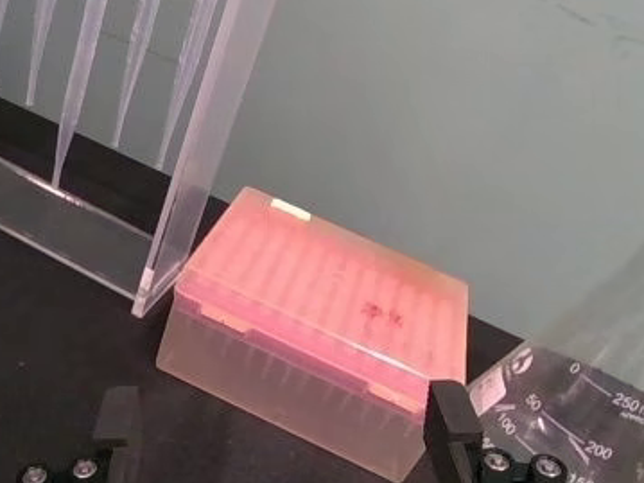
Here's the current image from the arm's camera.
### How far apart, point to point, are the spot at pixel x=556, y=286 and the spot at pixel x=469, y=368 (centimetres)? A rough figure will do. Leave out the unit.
38

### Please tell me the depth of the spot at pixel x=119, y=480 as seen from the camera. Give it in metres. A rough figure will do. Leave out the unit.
0.14

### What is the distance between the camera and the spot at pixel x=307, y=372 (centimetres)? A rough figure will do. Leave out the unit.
28

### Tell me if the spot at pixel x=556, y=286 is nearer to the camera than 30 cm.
no

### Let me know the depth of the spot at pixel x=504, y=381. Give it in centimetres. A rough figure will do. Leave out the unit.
30

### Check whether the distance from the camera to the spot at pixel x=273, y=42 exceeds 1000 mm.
no

